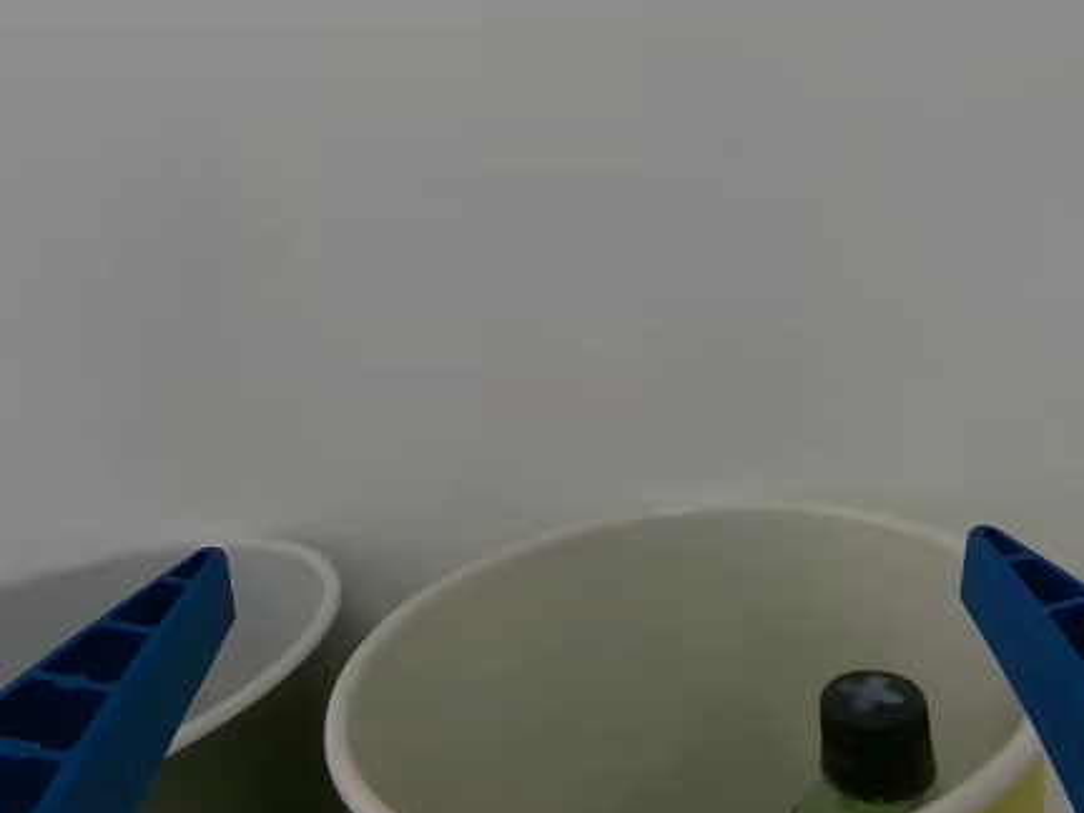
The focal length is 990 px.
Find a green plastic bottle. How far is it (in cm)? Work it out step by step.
Position in the image: (876, 743)
Opposite edges: (822, 759), (933, 789)
Apparent size = √((933 − 822)² + (789 − 759)²) = 115 px
True size ≈ 2.9 cm
Depth = focal length × true size / apparent size = 990 × 2.9 / 115 = 25.0 cm
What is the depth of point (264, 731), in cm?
30.1
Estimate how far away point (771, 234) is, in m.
0.354
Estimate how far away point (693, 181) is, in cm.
35.5
